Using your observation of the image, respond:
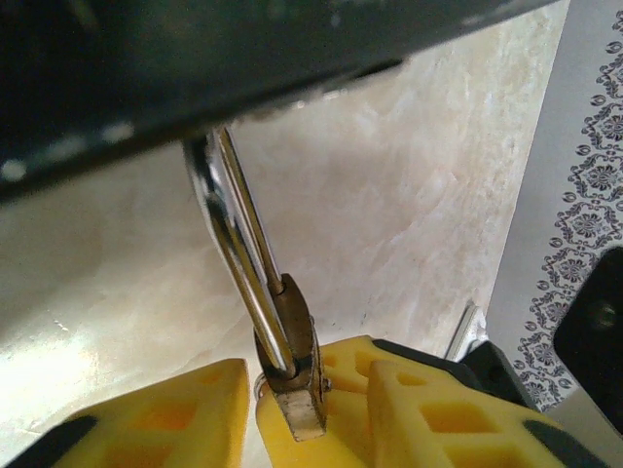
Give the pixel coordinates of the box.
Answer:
(195, 58)

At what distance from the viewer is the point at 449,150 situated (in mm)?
264

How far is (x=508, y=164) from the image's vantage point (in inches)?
15.26

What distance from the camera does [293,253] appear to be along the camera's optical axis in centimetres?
16.4

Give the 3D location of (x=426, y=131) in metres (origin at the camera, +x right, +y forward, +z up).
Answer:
(0.073, 0.230, 0.064)

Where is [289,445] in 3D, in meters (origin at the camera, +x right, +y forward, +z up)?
(-0.004, 0.096, -0.052)

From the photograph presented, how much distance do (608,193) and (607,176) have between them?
20 mm

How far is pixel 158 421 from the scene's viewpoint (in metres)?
0.07

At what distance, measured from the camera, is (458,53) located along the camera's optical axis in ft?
0.78

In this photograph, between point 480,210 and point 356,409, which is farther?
point 480,210

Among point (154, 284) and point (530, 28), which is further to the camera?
point (530, 28)

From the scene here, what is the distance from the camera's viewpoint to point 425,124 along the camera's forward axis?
0.23 metres

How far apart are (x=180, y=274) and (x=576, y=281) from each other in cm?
53.2

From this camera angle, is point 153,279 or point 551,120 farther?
point 551,120

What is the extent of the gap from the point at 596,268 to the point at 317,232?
0.10m

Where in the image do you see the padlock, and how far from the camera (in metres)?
(295, 331), 0.084 metres

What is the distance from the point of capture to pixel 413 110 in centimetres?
21.1

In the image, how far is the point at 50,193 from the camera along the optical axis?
0.09 m

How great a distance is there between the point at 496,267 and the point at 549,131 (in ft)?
0.64
